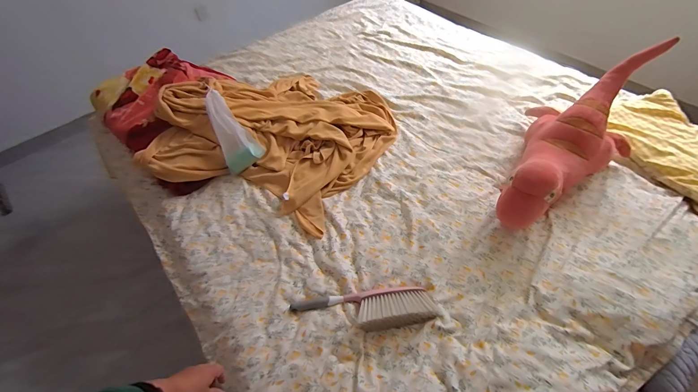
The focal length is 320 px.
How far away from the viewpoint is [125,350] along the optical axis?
4.289 feet

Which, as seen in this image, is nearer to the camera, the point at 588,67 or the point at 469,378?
the point at 469,378

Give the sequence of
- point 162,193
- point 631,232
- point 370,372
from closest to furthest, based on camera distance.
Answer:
point 370,372
point 631,232
point 162,193

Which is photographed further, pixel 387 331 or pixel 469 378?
pixel 387 331

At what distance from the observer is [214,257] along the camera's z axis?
0.961 metres

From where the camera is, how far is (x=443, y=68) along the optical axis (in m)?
1.402

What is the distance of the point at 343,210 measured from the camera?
1.033 metres

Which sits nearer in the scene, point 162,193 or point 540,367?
point 540,367

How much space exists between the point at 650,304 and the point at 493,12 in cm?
236.3

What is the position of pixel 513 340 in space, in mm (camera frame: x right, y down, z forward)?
(371, 327, 723)

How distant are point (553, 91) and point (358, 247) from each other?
100.6 centimetres

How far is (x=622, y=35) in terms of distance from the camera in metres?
1.900

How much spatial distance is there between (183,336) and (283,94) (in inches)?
44.00

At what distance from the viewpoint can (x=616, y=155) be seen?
3.326ft

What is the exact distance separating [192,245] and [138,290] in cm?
72.0

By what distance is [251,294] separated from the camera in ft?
2.901

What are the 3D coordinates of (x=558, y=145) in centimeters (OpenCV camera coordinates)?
(59.4, -14.4, 90.9)

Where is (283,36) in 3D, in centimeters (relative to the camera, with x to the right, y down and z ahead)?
(-33.5, -82.1, 164.7)

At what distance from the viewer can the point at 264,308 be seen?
0.854 metres

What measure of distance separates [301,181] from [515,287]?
702 mm

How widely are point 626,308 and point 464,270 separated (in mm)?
341

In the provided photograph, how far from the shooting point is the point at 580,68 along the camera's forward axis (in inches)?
83.83

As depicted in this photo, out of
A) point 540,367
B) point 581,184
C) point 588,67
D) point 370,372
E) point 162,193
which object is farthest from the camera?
point 588,67
